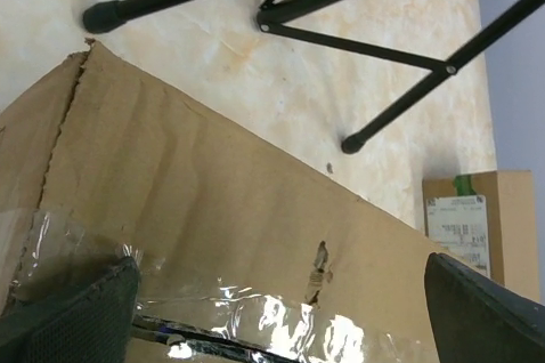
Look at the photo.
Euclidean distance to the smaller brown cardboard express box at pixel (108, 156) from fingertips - 6 cm
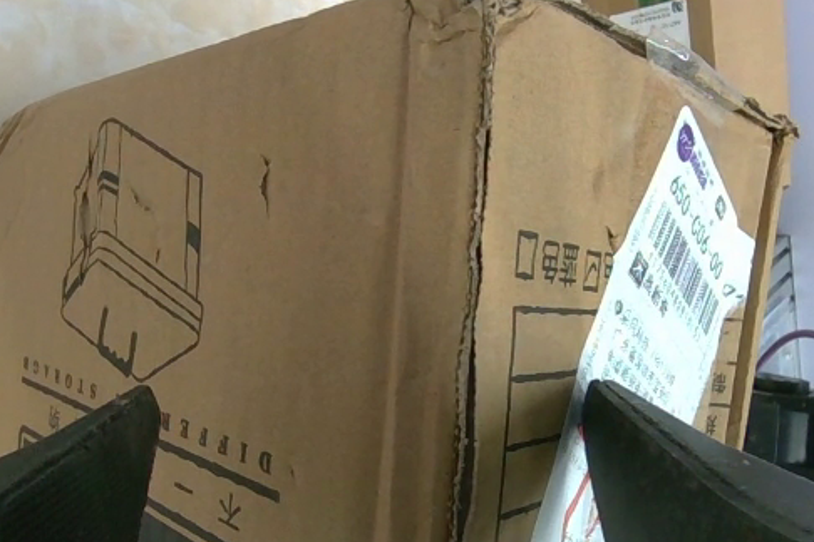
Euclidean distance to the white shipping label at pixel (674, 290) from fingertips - 8 cm
